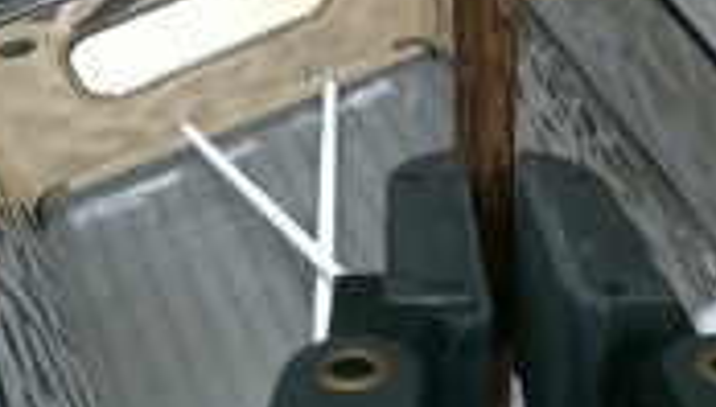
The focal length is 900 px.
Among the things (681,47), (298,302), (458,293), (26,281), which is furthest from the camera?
(298,302)

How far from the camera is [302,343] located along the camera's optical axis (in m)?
0.27

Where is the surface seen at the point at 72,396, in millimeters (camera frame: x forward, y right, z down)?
(251, -77, 52)

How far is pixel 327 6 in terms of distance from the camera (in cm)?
29.1

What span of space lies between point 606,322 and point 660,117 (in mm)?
189

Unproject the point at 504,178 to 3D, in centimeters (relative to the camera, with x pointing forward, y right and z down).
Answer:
(9.8, 1.6, -0.3)

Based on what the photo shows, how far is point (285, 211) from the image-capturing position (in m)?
0.29

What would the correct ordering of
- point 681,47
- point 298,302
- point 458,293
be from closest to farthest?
point 458,293
point 681,47
point 298,302

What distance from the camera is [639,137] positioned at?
0.21 metres

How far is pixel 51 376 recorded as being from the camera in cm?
23.7

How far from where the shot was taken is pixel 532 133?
0.875ft

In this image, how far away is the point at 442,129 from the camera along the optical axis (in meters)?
0.30

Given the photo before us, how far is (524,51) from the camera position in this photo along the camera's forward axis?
0.24 m

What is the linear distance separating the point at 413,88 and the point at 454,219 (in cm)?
22.4

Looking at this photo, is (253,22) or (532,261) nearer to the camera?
(532,261)

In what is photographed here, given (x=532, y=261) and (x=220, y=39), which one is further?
(x=220, y=39)

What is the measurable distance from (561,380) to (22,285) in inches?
7.86

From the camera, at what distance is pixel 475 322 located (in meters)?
0.08

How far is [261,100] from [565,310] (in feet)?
0.79

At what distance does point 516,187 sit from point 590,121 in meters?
0.13

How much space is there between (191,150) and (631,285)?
0.24 meters

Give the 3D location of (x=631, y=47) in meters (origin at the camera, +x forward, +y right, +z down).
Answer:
(0.248, 0.078, -0.045)
